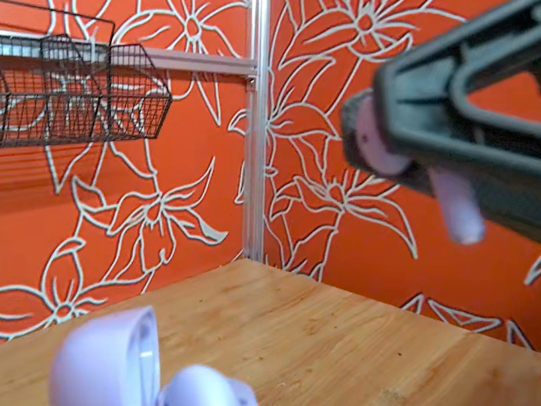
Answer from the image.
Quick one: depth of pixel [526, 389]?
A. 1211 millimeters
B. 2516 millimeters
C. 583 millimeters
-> C
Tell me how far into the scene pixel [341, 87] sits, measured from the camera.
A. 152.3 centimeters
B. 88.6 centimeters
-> B
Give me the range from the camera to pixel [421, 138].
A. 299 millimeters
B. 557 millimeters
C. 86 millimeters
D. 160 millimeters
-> C
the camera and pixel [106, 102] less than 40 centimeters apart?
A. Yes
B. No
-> B
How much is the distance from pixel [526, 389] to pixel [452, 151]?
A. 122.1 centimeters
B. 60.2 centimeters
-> B
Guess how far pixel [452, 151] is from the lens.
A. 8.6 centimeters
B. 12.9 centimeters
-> A
